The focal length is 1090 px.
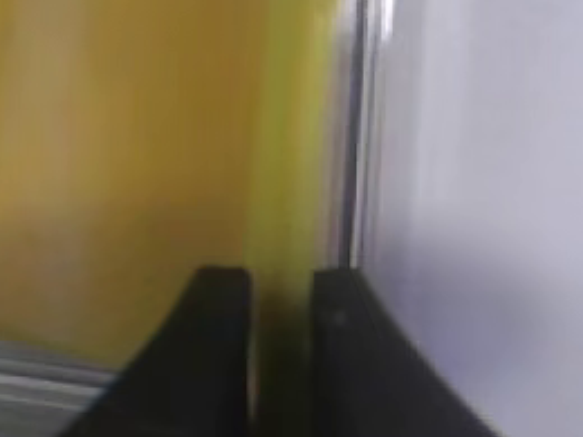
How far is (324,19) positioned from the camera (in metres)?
0.127

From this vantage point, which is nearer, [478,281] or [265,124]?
[265,124]

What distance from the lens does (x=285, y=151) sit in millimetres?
128

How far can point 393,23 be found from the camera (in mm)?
189

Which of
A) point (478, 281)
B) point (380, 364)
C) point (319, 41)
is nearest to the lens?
point (380, 364)

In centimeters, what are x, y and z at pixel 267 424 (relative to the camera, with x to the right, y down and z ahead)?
(-0.3, 2.4, 12.8)

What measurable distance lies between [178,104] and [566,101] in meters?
0.068

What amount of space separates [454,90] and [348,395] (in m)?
0.106

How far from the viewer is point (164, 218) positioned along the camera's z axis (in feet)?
0.500

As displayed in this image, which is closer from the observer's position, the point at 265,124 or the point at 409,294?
the point at 265,124

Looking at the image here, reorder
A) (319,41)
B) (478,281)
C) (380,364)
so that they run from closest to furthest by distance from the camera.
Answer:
(380,364), (319,41), (478,281)

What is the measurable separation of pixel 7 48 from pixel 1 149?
1.6 centimetres

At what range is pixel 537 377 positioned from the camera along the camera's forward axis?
185 mm

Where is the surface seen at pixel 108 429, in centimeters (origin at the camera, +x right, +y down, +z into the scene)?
(-1.4, 1.6, 8.4)

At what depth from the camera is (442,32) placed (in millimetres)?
187

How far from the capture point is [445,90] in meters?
0.187

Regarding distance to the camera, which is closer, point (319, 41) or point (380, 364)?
point (380, 364)

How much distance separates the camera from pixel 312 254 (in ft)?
0.426

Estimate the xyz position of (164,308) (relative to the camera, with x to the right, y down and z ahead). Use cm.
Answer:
(-1.8, 1.2, 15.3)

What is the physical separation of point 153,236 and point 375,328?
5.9 centimetres

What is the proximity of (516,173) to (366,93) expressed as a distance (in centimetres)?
2.9

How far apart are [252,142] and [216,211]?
12 millimetres

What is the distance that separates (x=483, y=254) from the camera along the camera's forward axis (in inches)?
7.34
